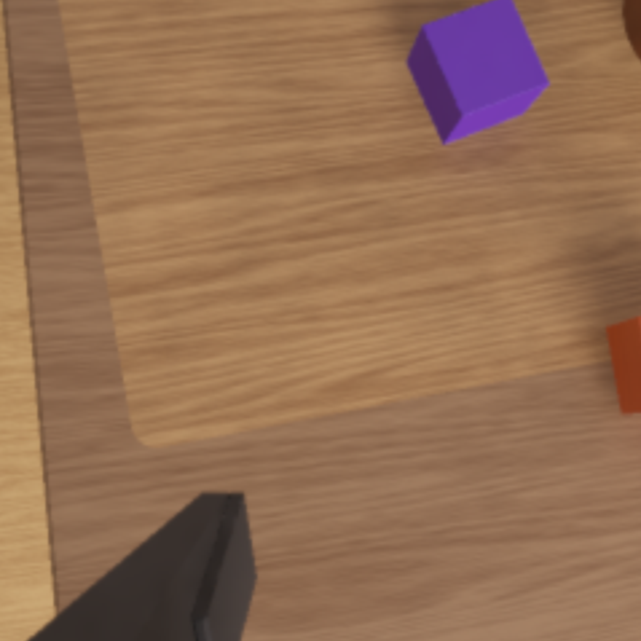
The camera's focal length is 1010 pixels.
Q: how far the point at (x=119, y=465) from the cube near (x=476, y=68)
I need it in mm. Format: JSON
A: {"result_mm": 199}
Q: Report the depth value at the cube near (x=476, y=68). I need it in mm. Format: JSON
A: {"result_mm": 376}
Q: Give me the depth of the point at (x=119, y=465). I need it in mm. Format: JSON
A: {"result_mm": 385}
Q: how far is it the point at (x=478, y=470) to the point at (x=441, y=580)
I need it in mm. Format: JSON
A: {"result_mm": 45}
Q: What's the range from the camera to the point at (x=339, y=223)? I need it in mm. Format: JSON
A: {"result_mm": 403}
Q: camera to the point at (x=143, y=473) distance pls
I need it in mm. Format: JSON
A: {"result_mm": 386}
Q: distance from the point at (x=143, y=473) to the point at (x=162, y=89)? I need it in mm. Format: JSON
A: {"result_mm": 147}
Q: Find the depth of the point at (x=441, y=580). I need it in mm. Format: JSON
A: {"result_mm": 390}
